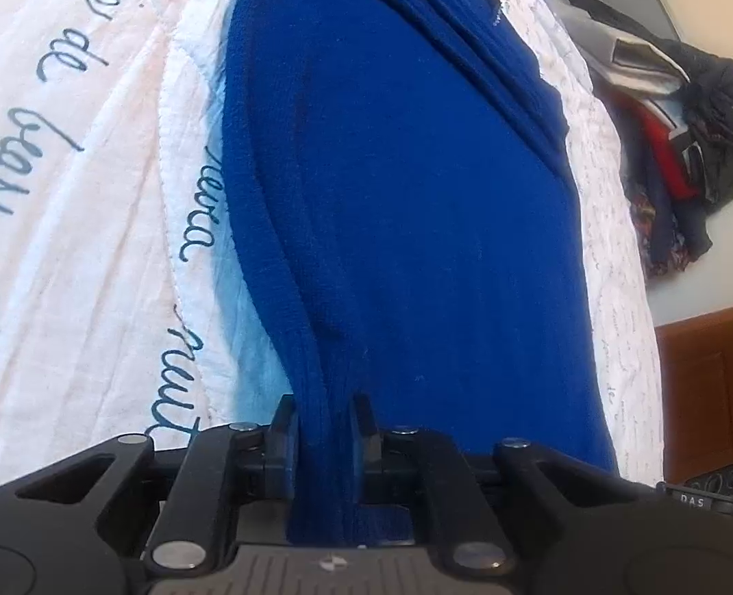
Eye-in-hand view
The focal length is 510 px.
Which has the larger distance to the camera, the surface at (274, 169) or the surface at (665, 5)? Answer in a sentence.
The surface at (665, 5), it's more distant.
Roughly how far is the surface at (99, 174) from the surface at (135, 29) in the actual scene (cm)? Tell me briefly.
Somewhere around 6.1 cm.
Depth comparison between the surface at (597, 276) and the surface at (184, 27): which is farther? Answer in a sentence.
It's the surface at (597, 276).
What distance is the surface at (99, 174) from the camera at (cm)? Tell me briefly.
About 12.9 cm.
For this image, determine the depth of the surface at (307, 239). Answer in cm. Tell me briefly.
About 18.0 cm.
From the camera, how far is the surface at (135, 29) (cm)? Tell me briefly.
Roughly 14.6 cm from the viewpoint.
